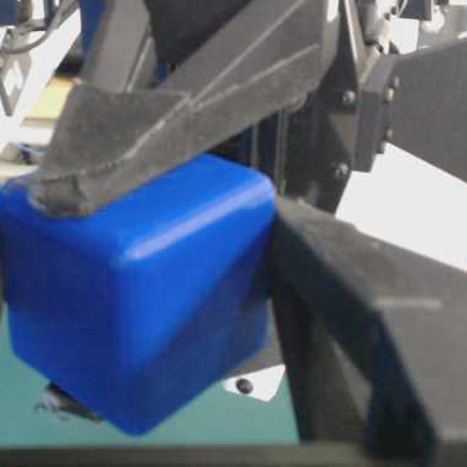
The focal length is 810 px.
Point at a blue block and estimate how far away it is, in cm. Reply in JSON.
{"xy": [139, 299], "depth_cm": 11.8}
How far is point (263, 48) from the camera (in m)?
0.155
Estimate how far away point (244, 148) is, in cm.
21.5
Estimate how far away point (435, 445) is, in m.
0.078
